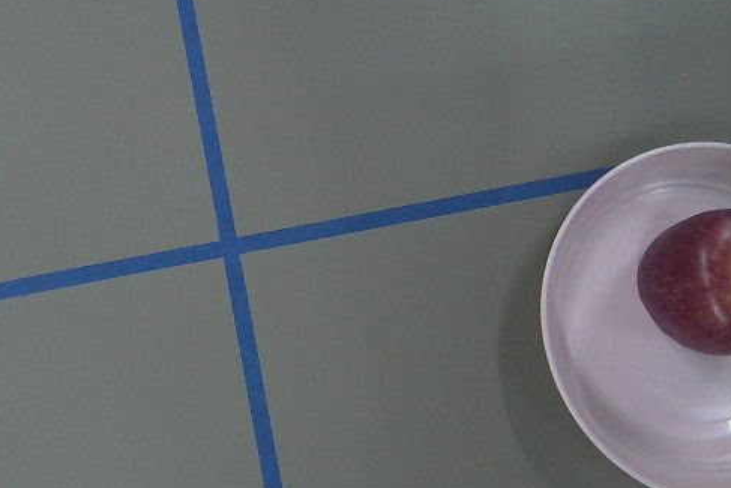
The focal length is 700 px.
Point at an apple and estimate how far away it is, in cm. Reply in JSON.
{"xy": [700, 269], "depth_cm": 34.6}
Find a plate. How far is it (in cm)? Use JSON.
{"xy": [670, 412], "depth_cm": 39.6}
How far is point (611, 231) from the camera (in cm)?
40.8
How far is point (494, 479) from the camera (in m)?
0.397
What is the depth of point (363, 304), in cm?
40.9
